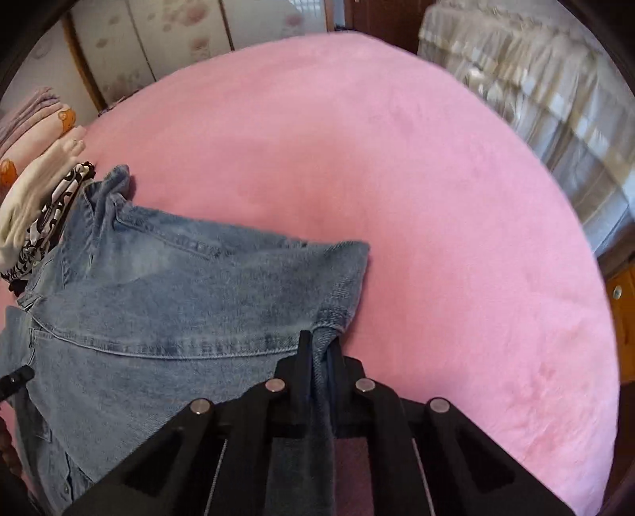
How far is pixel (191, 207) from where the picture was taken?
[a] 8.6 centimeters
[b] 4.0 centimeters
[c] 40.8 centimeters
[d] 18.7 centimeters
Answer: d
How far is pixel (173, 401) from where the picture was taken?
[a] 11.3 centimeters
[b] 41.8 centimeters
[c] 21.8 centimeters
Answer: a
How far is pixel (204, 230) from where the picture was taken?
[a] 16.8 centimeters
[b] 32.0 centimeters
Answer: a
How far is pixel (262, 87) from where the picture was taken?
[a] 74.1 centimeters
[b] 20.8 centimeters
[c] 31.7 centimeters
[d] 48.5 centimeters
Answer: c
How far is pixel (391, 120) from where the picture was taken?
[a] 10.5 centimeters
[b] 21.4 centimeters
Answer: b
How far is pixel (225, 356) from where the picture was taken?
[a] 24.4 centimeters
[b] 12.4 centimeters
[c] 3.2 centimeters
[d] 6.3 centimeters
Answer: b
